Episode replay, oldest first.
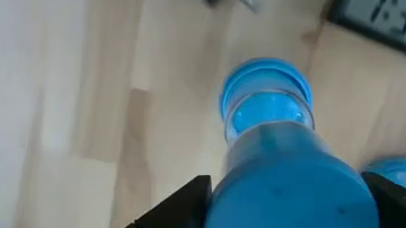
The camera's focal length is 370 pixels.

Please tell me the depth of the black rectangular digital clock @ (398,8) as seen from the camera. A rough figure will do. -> Around 16 cm
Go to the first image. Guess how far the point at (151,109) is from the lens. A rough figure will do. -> Around 21 cm
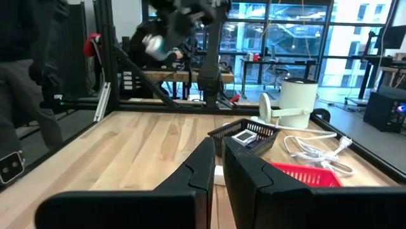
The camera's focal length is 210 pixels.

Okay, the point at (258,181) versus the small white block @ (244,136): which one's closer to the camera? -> The point at (258,181)
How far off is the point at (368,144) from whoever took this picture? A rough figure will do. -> Around 238 cm
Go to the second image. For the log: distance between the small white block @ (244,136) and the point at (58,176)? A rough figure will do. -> Around 40 cm
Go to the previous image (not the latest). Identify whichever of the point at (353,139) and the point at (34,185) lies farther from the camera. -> The point at (34,185)
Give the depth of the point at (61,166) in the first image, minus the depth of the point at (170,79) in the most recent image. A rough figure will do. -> -151 cm
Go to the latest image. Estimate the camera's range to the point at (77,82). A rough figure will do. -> Around 325 cm
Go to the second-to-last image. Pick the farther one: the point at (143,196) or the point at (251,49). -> The point at (143,196)
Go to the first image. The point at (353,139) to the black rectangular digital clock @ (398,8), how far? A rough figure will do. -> Around 7 cm
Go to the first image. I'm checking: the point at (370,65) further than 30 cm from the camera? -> No
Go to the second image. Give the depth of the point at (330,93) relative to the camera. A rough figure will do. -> Around 428 cm
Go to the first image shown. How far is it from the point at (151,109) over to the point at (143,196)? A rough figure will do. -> Around 6 cm
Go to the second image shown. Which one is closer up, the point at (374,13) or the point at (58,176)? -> The point at (58,176)
